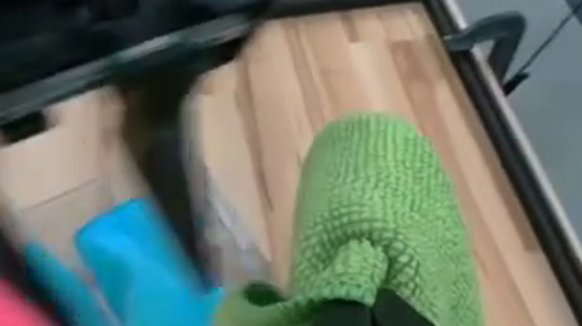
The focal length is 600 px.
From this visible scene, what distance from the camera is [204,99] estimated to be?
649 millimetres

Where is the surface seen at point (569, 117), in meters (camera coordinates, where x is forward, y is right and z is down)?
(1.759, 0.830, -0.134)

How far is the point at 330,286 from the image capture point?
0.101 m

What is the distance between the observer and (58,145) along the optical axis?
60.7 cm

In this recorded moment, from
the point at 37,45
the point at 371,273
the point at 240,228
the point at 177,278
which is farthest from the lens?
the point at 240,228

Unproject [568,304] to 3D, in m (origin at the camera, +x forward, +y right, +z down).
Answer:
(0.524, 0.251, 0.129)

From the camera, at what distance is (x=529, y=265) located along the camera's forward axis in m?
0.546

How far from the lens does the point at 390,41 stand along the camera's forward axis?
2.325 ft

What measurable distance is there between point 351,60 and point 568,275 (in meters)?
0.327

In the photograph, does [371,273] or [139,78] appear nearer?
[371,273]

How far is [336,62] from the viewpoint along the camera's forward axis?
688mm

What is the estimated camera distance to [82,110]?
2.076ft

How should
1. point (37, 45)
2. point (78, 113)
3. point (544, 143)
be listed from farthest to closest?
point (544, 143) > point (78, 113) > point (37, 45)

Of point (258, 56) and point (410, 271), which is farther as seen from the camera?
point (258, 56)

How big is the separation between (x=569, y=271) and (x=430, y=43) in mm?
310

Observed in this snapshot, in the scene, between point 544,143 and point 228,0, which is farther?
point 544,143

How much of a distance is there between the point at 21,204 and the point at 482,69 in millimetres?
497

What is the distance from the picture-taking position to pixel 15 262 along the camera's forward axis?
0.173 m

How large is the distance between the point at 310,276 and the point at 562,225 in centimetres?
52.2

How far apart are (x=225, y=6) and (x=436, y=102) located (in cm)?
49.3

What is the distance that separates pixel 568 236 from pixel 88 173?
46.3cm

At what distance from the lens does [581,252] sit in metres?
0.542

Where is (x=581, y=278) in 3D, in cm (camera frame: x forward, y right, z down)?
(52.9, 26.5, 10.6)
